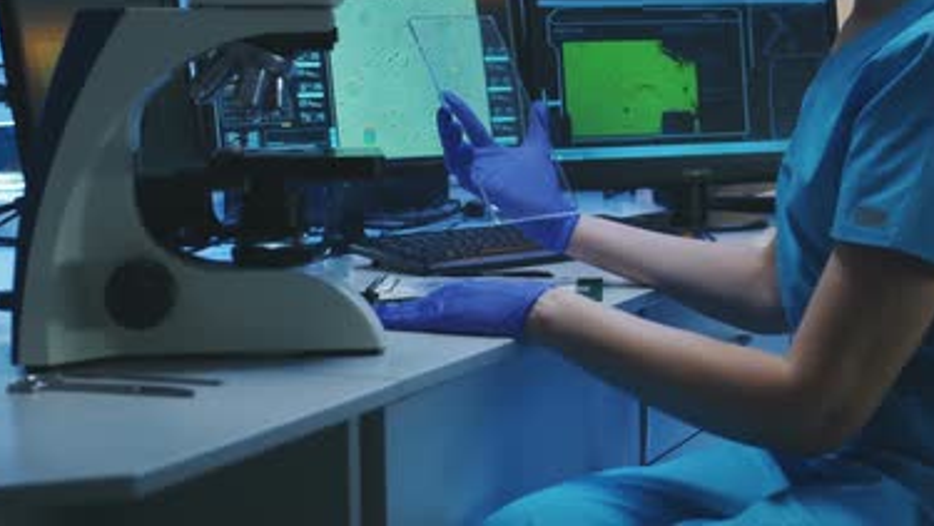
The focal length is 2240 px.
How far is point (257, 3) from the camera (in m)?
2.443
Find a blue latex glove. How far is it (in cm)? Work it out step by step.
Location: (469, 307)
Opposite edges: (379, 317), (551, 287)
Apparent span = √((551 - 379)² + (317 - 287)²) = 175 px
True span ≈ 20.5 cm
Distance = focal length × true span / apparent span = 2240 × 20.5 / 175 = 262.4 cm
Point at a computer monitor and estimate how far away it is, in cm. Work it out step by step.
Location: (384, 63)
Opposite edges: (215, 140), (511, 6)
Apparent span = √((511 - 215)² + (140 - 6)²) = 325 px
True span ≈ 48.9 cm
Distance = focal length × true span / apparent span = 2240 × 48.9 / 325 = 337.0 cm
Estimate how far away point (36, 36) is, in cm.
267.0
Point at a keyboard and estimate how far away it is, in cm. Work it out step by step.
Location: (454, 250)
Opposite edges: (354, 250), (561, 255)
Apparent span = √((561 - 354)² + (255 - 250)²) = 207 px
True span ≈ 28.2 cm
Distance = focal length × true span / apparent span = 2240 × 28.2 / 207 = 305.2 cm
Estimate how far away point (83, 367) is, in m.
2.453
